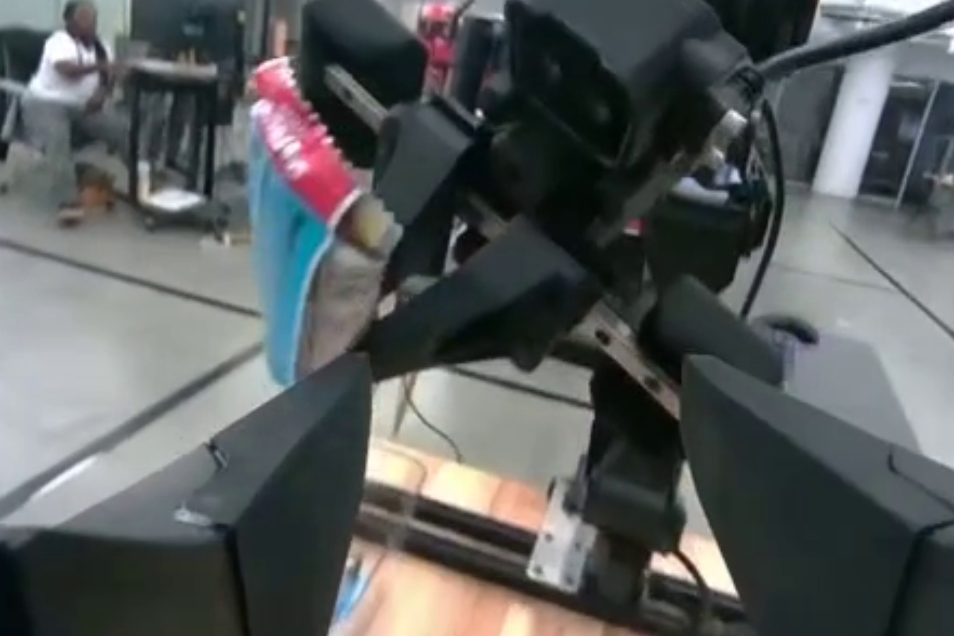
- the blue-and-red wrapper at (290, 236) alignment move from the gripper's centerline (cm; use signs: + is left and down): +3.9, -1.8
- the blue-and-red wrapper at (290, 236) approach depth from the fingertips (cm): 1.8
